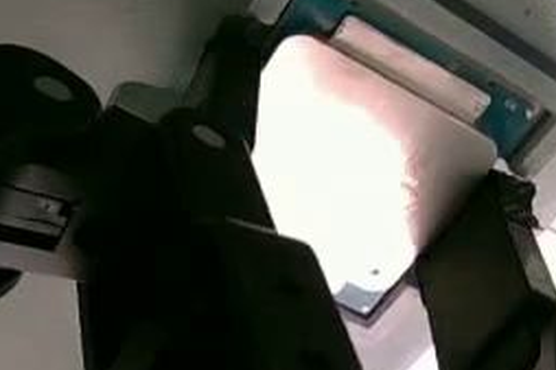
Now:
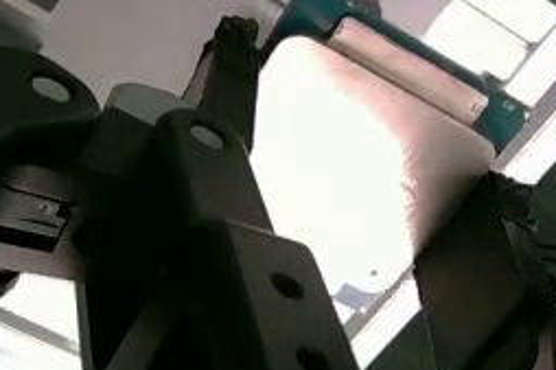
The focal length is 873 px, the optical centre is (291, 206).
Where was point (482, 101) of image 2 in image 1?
moved
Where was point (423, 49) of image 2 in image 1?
moved
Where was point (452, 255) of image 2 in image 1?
on the gripper
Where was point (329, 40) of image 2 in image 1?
moved
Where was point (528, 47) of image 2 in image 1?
out of view
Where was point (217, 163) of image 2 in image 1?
on the gripper
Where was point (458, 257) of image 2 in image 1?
on the gripper
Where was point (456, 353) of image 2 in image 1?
on the gripper
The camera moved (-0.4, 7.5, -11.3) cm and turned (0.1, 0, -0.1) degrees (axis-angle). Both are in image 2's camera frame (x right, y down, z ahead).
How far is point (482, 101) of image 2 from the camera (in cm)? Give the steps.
Same point in image 1: it moved, so can't triangulate
Depth ≈ 14.1 cm
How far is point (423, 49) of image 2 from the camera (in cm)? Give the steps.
Same point in image 1: it moved, so can't triangulate
Depth ≈ 13.8 cm
